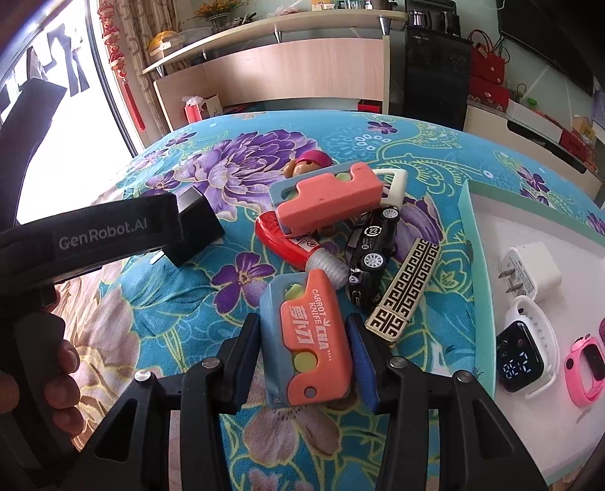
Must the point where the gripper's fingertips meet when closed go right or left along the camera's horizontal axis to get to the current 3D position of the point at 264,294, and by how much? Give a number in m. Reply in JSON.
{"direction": "left", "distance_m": 0.020}

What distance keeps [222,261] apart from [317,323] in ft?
0.315

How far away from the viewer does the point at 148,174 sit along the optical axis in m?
0.286

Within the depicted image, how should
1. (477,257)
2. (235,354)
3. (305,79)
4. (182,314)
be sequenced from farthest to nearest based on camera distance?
1. (305,79)
2. (182,314)
3. (477,257)
4. (235,354)

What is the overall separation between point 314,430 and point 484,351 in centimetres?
9.6

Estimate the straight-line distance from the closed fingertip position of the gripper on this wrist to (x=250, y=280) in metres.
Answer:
0.046

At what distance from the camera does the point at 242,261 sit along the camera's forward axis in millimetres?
161

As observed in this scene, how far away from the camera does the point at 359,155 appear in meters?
0.234

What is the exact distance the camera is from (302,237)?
14.6 cm

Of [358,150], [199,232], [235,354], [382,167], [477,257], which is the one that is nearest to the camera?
[235,354]

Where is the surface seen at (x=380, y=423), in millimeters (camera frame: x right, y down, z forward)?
(39, 81, 89)

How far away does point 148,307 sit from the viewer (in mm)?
144

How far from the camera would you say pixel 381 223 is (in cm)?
13.2

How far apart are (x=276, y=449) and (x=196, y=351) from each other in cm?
7.3

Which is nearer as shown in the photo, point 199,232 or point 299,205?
point 299,205

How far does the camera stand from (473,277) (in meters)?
0.123

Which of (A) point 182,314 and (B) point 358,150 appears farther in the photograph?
(B) point 358,150

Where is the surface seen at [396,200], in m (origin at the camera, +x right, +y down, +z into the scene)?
(0.068, -0.042, 0.152)

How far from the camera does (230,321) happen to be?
0.132 metres

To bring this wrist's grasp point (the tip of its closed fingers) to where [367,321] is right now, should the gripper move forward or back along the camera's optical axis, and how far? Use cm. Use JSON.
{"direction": "back", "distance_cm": 1.9}

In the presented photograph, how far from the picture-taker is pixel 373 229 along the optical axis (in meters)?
0.131

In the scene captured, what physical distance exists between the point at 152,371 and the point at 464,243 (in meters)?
0.243

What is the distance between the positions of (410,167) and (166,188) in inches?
11.37

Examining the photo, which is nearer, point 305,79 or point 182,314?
point 182,314

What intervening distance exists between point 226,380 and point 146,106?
5.242ft

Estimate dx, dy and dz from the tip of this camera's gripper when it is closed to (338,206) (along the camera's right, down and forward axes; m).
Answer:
(0.021, -0.068, 0.004)

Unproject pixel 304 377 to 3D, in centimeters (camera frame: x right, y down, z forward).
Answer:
(0.1, 4.8, 8.5)
